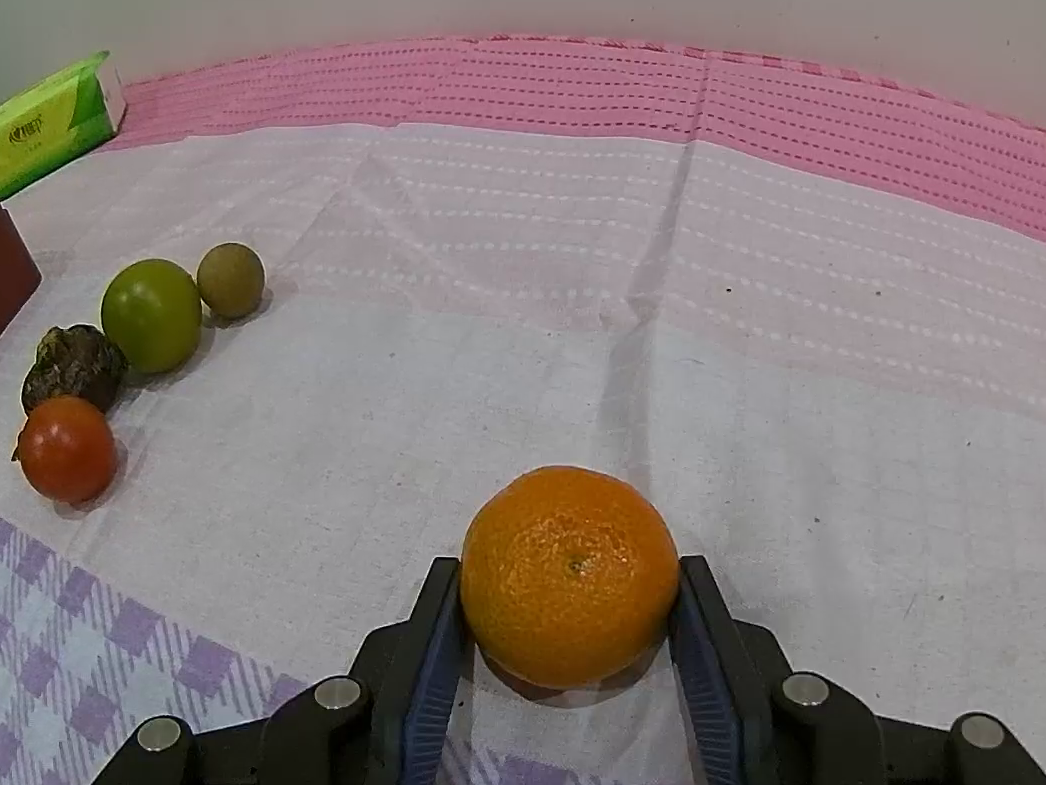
Ranking the objects by how close they appear to the image's bottom edge, closest first, does the green fruit at column 150, row 304 rank above the orange at column 567, row 570?
no
Consider two claims. First: the green fruit at column 150, row 304 is farther from the lens than the orange at column 567, row 570. Second: the orange at column 567, row 570 is farther from the lens than the green fruit at column 150, row 304. Which one is correct, the second claim or the first claim?
the first claim
When the green fruit at column 150, row 304 is pulled away from the orange at column 567, row 570, which side of the green fruit at column 150, row 304 goes first, left or right?
left
Would a gripper entering from the right border of the photo reach the green fruit at column 150, row 304 sooner than one entering from the left border?
no
From the camera's view, the space between the orange at column 567, row 570 and the red tomato at column 67, row 444 lies on which side of the red tomato at column 67, row 444, left or right?
right
Which wording, farther from or closer to, turns 'the orange at column 567, row 570 is ___ the lens than the green fruit at column 150, row 304' into an incorrect statement?
farther from
